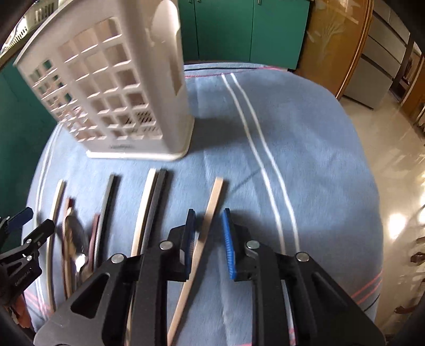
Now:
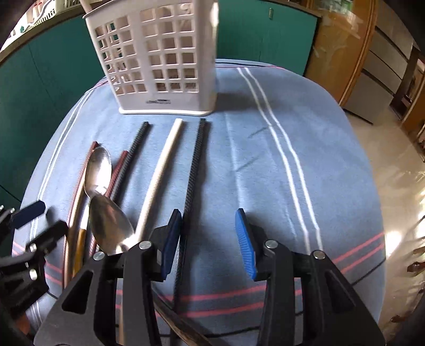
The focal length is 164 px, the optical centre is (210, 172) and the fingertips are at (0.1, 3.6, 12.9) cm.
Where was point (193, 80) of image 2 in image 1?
[151, 125]
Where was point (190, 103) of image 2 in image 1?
[157, 148]
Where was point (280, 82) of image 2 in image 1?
[273, 91]
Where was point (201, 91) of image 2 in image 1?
[167, 133]
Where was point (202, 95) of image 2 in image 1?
[169, 136]
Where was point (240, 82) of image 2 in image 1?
[225, 97]
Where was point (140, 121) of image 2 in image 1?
[108, 171]
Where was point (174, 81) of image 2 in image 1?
[129, 128]
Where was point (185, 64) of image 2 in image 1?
[135, 107]
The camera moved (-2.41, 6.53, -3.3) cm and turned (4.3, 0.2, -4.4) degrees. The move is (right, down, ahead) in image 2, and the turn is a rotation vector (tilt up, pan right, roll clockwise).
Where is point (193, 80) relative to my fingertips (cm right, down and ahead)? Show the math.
Same point in image 1: (151, 125)
Lens distortion: too large to triangulate
Depth by eye ≈ 15.0 cm
Right of the camera ≈ -1.8 cm
Down from the camera ≈ -9.5 cm
Offset = (right, down, depth) - fingertips = (-1.8, -9.5, 15.0) - (0.1, 3.6, 12.9) = (-1.9, -13.1, 2.1) cm
Between the fingers? no
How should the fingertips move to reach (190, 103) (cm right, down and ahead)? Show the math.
Same point in image 1: (157, 148)
Lens distortion: too large to triangulate
Depth by eye ≈ 17.9 cm
Right of the camera ≈ -2.4 cm
Down from the camera ≈ -8.1 cm
Offset = (right, down, depth) - fingertips = (-2.4, -8.1, 17.9) - (0.1, 3.6, 12.9) = (-2.5, -11.7, 5.0) cm
Between the fingers? no
